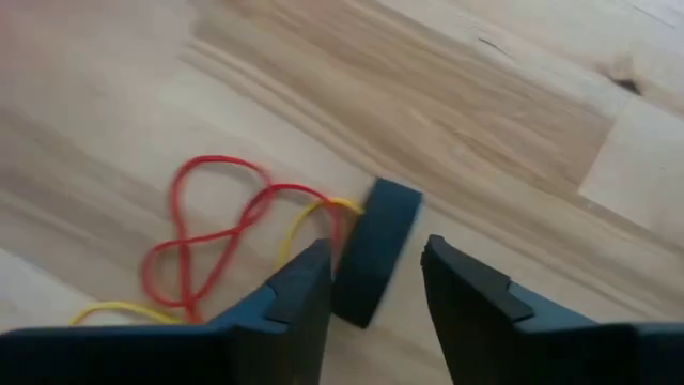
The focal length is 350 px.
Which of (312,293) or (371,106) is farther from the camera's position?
(371,106)

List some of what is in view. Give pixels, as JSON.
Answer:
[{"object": "red rubber band", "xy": [208, 241]}]

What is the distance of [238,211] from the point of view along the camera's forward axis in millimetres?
143

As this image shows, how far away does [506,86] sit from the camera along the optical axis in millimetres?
140

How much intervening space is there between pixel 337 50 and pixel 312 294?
10.8 cm

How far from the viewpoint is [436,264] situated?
8.9cm

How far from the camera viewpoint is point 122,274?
145mm

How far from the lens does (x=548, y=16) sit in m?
0.139

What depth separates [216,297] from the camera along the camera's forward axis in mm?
143

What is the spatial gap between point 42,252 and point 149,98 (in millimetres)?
80

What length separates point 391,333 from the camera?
5.50 inches

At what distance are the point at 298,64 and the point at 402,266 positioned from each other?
93 mm

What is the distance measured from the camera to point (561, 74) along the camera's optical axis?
13.9 cm

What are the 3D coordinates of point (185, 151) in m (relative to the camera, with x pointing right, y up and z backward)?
(-0.069, 0.018, -0.145)

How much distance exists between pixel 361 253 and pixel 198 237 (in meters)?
0.068

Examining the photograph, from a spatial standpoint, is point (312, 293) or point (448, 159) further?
point (448, 159)

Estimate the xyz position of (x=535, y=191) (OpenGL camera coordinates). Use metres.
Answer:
(0.074, 0.001, -0.138)
